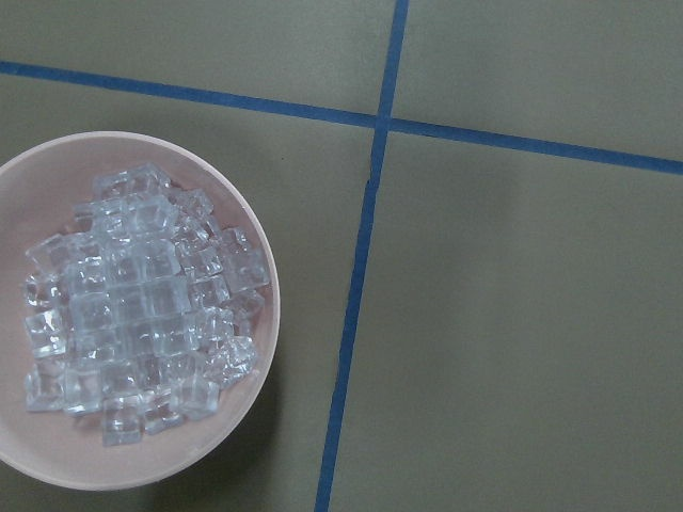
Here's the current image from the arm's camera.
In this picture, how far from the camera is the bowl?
299 mm
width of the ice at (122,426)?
22 mm
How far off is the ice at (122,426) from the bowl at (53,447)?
39 mm
